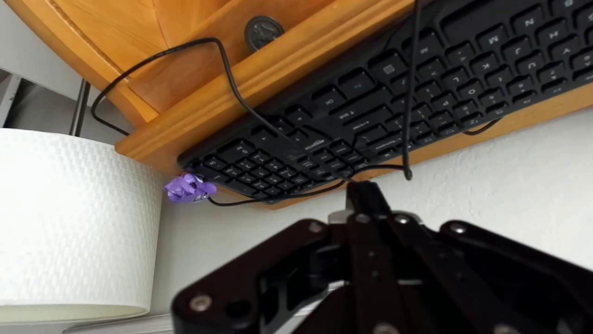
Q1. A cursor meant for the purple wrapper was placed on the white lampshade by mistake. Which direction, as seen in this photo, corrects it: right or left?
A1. right

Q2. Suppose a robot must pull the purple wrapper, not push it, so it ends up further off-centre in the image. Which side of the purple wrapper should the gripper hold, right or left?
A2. left

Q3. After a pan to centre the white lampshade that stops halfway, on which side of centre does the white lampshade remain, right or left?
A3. left

